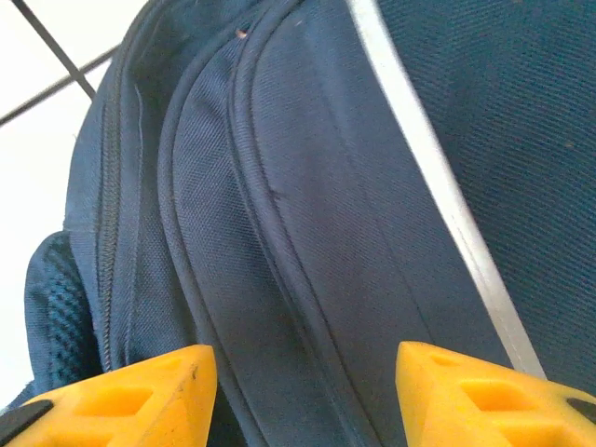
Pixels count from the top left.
[request] how far away is point [353, 182] from the camera in this shot
Roughly is fine.
[reply] 4 in or so.
[request] So how far is point [65, 430] from point [20, 28]? Roughly is fine.
[reply] Straight line: 7 in.
[request] please estimate depth for point [332, 127]
Roughly is fine.
[reply] Roughly 4 in.
[request] distance from camera to point [20, 28]? Roughly is fine.
[reply] Looks like 6 in.
[request] Is point [44, 64] at a shallower depth than point [180, 430]?
[reply] no
[request] Tell me the distance between point [47, 398] and point [332, 127]. Roughly is fine.
[reply] The distance is about 4 in.
[request] Estimate the real-world distance between point [44, 64] and point [353, 182]. Roughly is fine.
[reply] I get 6 in.
